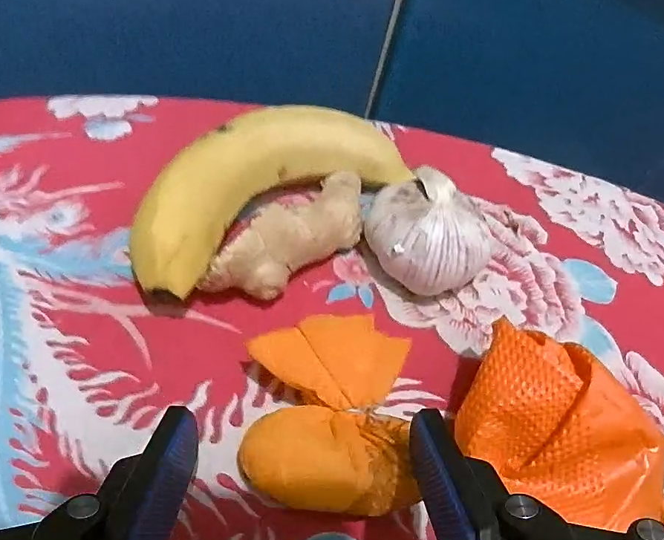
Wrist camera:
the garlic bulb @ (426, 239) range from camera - 7 inches
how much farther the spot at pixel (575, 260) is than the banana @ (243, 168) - 2 inches
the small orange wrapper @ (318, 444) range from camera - 5 inches
